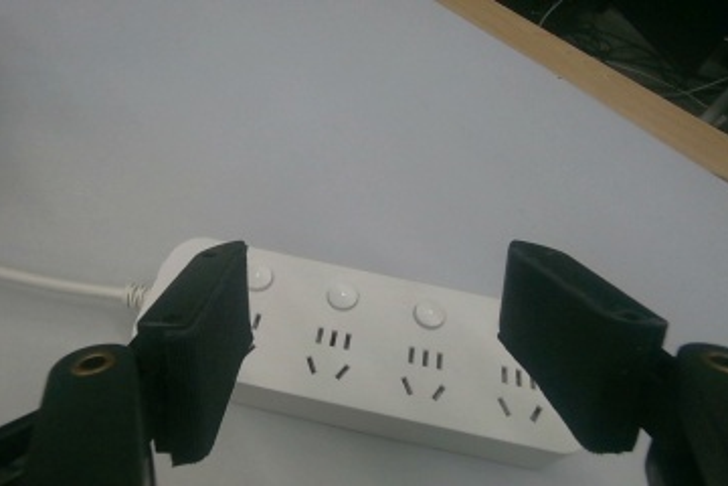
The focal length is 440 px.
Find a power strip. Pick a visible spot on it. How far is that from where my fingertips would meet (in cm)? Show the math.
Where the fingertips would meet: at (361, 268), depth ≈ 11.2 cm
Power strip: at (379, 359), depth ≈ 19.6 cm
Ahead = object depth - fingertip depth = 19.6 - 11.2 = 8.4 cm
Right of the fingertips ≈ 1.4 cm
Down from the fingertips ≈ 4.5 cm
Total distance = sqrt(ahead^2 + right^2 + down^2) = sqrt(8.4^2 + 1.4^2 + 4.5^2) = 9.6 cm
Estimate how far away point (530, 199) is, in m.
0.308
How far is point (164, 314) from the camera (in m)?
0.072
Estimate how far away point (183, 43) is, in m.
0.381
